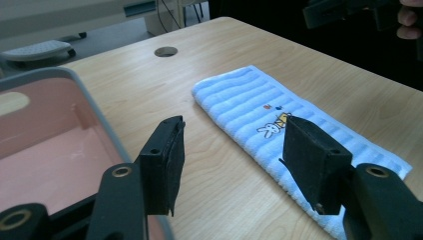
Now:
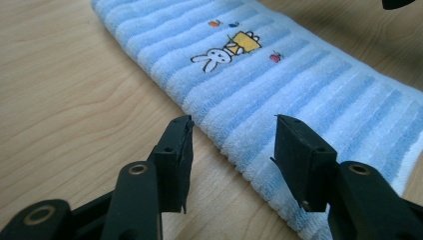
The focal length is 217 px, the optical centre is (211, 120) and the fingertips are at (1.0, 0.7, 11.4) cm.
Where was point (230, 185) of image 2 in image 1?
[283, 204]
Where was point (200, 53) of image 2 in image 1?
[261, 126]
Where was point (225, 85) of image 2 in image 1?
[278, 146]
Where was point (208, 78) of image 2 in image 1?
[268, 141]
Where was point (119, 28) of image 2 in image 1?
[212, 108]
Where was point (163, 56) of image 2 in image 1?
[241, 127]
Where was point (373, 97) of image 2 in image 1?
[366, 157]
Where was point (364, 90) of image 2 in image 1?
[361, 152]
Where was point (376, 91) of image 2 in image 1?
[368, 153]
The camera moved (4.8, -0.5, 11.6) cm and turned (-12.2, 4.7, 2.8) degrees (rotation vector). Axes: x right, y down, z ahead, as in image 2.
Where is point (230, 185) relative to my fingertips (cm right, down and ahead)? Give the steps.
In image 1: (283, 204)
Lens distortion: small
Corrected for the turn = (283, 204) rotated by (12.2, -4.7, -2.8) degrees = (263, 150)
Parallax in y = 150 - 185 = -35 px
Pixels from centre = 150 - 120 = 30 px
Depth = (focal length · move down - pixels from centre · move ahead) / parallax = (217 · (-0.5) - 30 · 11.6) / (-35) = (-108.5 - 348) / (-35) = -456.5 / (-35) = 13.0 cm
Right of the camera = (x - centre x) · depth / focal length = (230 - 211) · 13.0 / 217 = 1.1 cm
Down from the camera = (y - centre y) · depth / focal length = (185 - 120) · 13.0 / 217 = 3.9 cm
Offset = (right, down, depth) - fingertips = (1.1, 3.9, 13.0) - (1.0, 0.7, 11.4) = (0.1, 3.2, 1.6) cm
Between the fingers? no
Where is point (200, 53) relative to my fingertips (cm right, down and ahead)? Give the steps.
In image 1: (261, 126)
Lens distortion: small
Corrected for the turn = (261, 126) rotated by (12.2, -4.7, -2.8) degrees = (242, 78)
Parallax in x = 242 - 200 = 42 px
Pixels from centre = 242 - 211 = 31 px
Depth = (focal length · move right - pixels from centre · move ahead) / parallax = (217 · 4.8 - 31 · 11.6) / 42 = (1041.6 - 359.6) / 42 = 682 / 42 = 16.2 cm
Right of the camera = (x - centre x) · depth / focal length = (200 - 211) · 16.2 / 217 = -0.8 cm
Down from the camera = (y - centre y) · depth / focal length = (53 - 120) · 16.2 / 217 = -5.0 cm
Offset = (right, down, depth) - fingertips = (-0.8, -5.0, 16.2) - (1.0, 0.7, 11.4) = (-1.8, -5.7, 4.8) cm
Between the fingers? no
